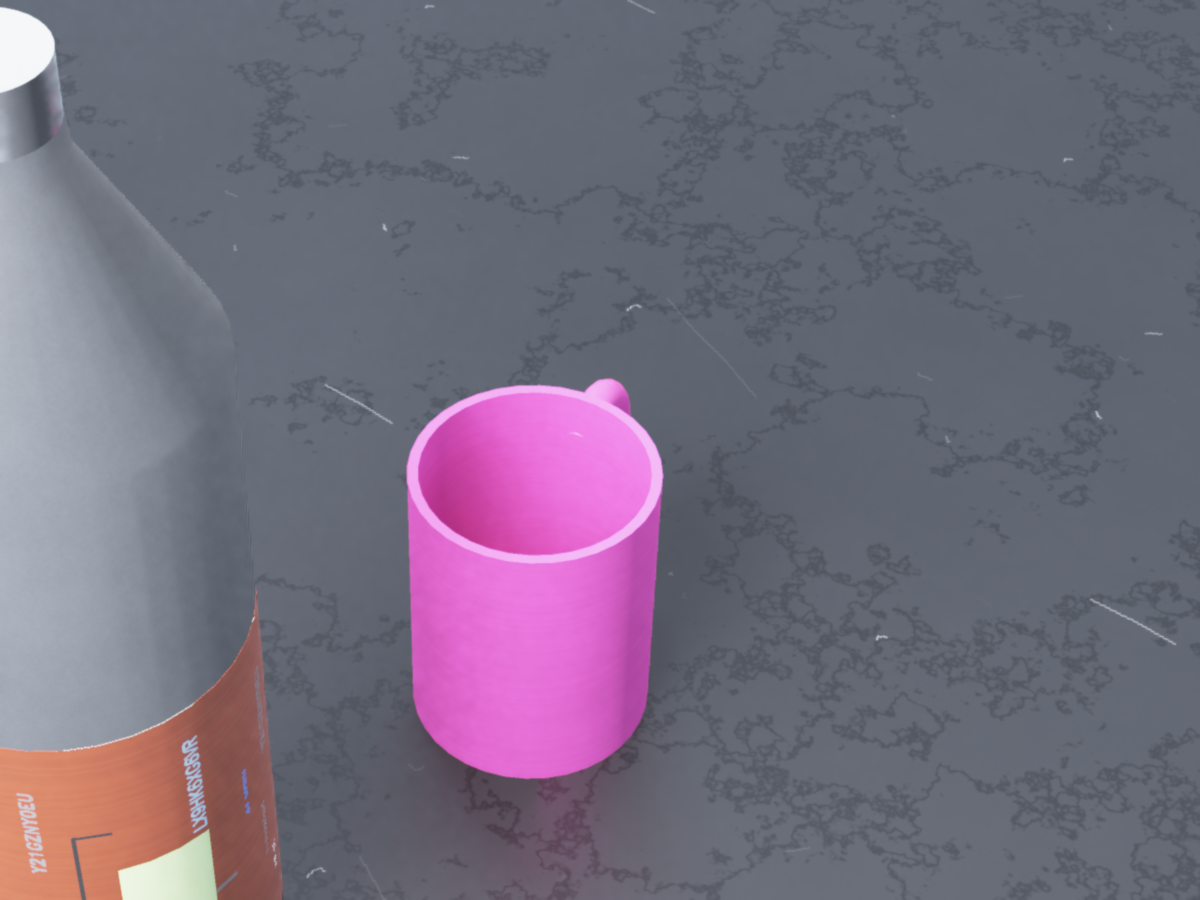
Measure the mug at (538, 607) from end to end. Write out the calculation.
Physical size ~ 11.7 cm
Opposite edges: (532, 386), (543, 777)
Apparent size = sqrt((543 - 532)**2 + (777 - 386)**2) = 391 px
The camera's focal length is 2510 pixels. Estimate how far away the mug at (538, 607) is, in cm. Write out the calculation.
Depth = focal length * physical size / apparent size = 2510 * 11.7 / 391 = 75.1 cm
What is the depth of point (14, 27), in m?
0.486
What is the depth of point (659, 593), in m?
0.809
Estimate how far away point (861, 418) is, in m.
0.873
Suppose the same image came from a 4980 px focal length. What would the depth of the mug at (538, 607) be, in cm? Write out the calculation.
Depth = focal length * physical size / apparent size = 4980 * 11.7 / 391 = 149.0 cm
